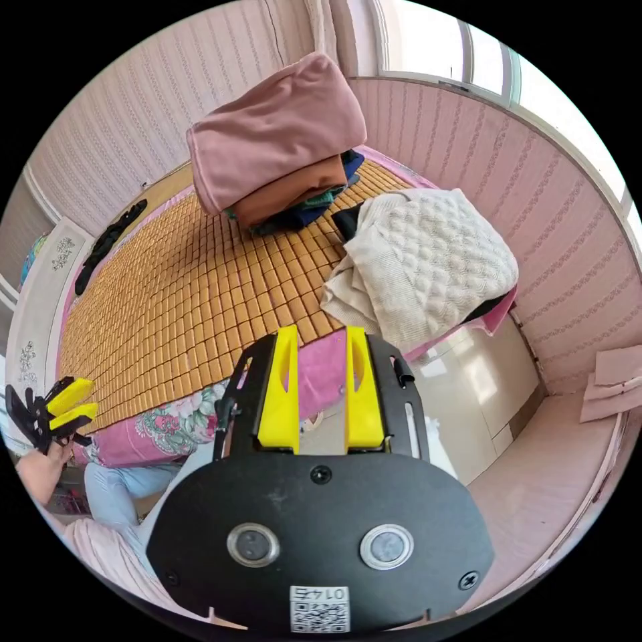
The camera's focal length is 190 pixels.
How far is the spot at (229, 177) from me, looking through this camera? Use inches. 9.3 inches
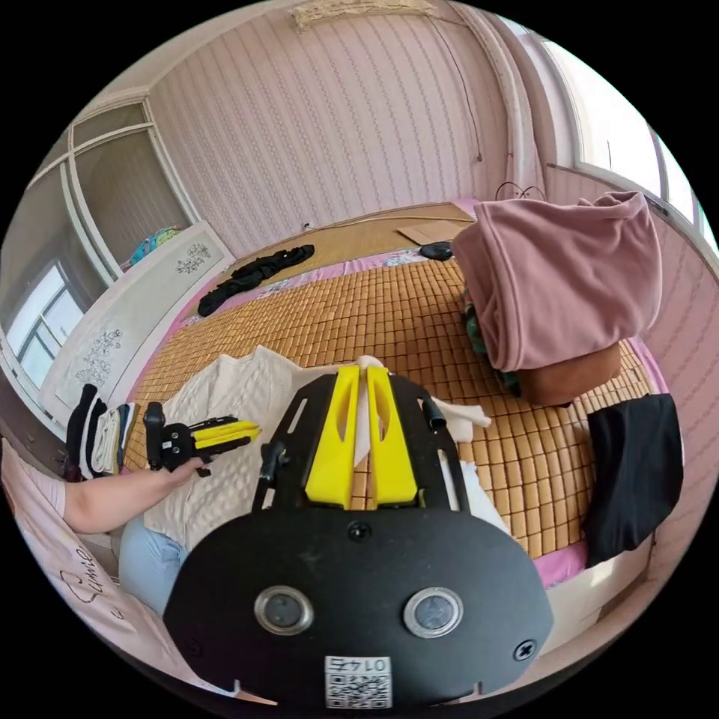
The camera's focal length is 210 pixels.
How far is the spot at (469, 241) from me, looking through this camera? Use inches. 10.2 inches
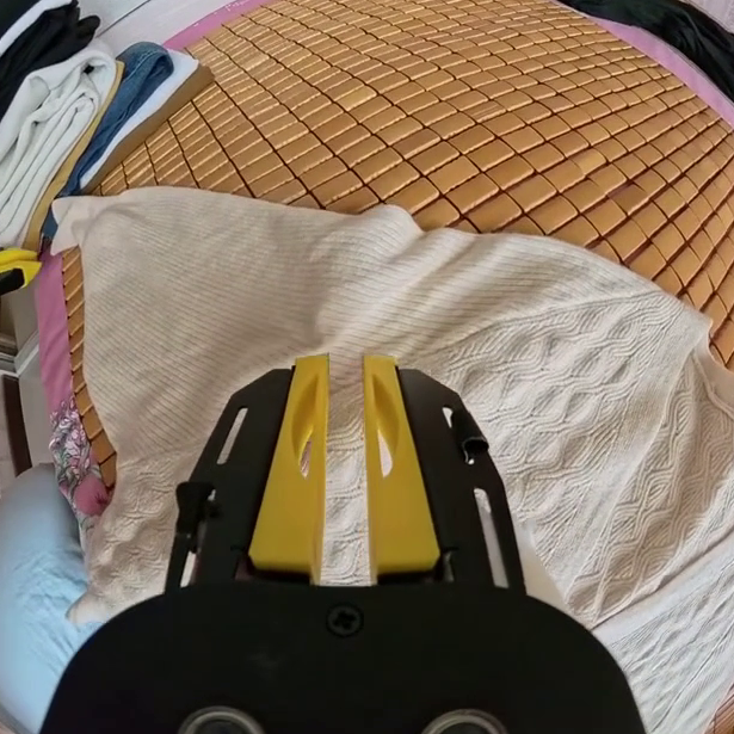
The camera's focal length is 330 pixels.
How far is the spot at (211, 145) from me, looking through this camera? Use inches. 11.5 inches
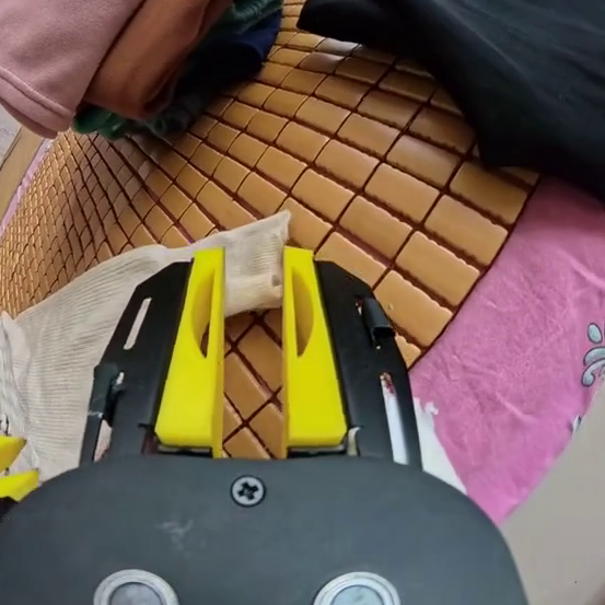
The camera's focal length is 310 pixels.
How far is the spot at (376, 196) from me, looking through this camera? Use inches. 6.7 inches
